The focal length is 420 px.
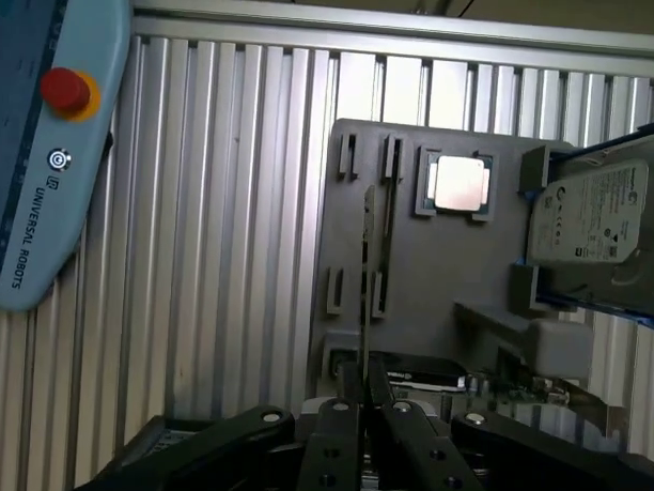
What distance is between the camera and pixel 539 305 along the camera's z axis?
31.5 cm

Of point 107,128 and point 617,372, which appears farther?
point 617,372

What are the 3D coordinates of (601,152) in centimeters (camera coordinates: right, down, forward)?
(17.9, -6.1, 27.4)

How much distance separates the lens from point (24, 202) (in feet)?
1.020

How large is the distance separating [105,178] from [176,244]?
8.1cm

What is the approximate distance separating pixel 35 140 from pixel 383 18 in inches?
11.50

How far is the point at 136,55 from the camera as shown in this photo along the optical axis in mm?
353

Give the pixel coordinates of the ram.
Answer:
(366, 279)

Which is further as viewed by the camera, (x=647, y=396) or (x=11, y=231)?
(x=647, y=396)

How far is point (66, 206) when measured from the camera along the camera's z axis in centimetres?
31.3

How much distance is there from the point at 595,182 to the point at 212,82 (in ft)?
0.989

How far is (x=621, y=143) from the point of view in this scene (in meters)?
0.257

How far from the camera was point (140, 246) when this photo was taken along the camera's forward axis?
35.2 cm

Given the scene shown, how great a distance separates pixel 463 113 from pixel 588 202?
0.132m

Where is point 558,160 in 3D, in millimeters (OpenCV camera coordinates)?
(176, -64, 319)

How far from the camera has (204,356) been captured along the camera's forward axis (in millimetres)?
352

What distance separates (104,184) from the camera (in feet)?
1.155
